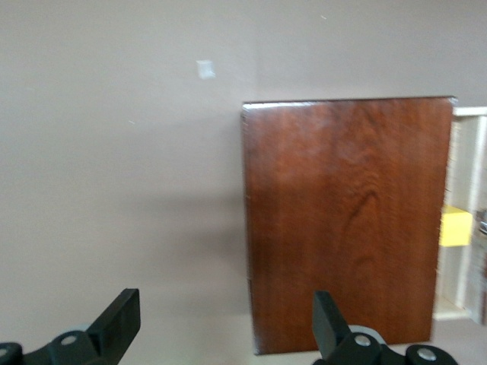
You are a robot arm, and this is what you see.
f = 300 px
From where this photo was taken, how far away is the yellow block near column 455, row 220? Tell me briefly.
I'd say 43.3 cm.
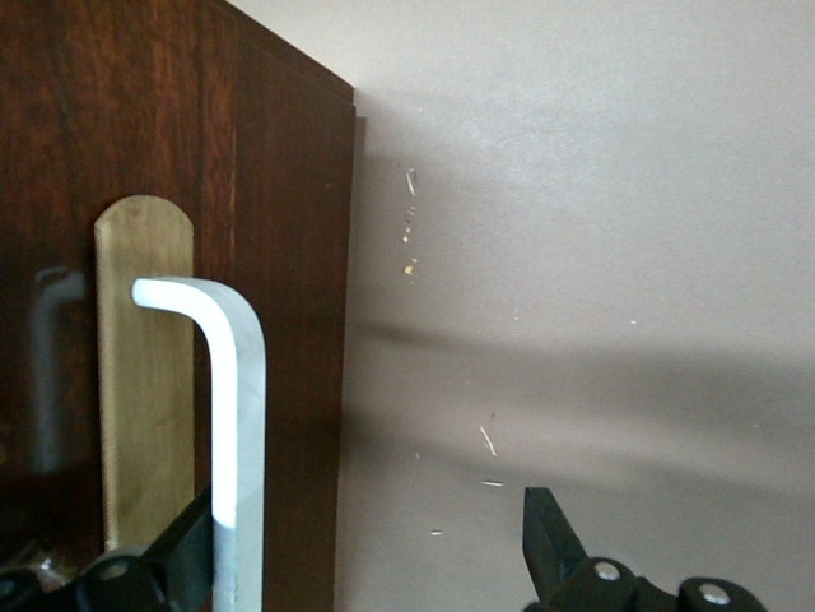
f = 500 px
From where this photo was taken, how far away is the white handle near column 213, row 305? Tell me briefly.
I'd say 12.5 cm.
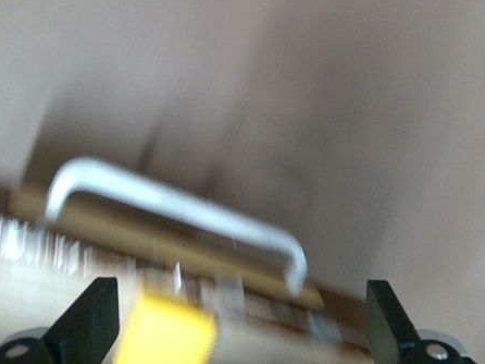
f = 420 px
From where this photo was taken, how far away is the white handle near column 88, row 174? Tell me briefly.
I'd say 30.6 cm.
